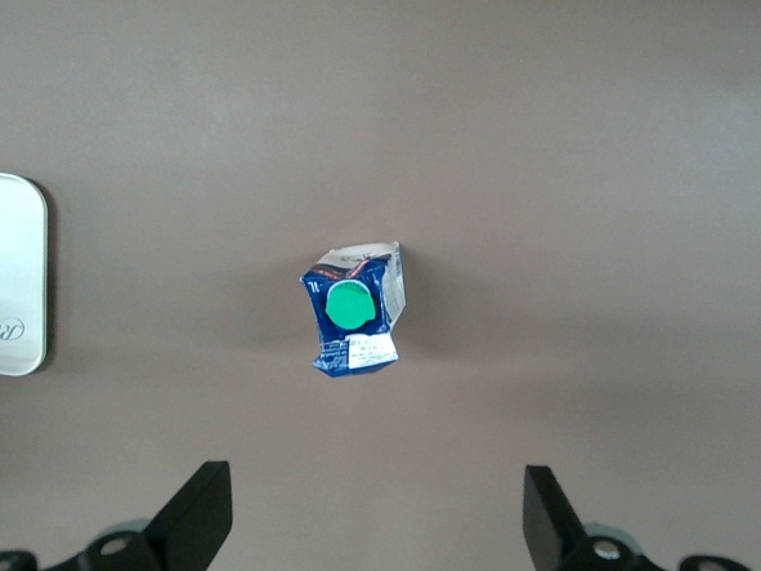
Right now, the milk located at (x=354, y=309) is 18.9 cm from the gripper tips.
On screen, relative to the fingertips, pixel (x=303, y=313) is higher.
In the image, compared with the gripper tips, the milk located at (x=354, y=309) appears higher.
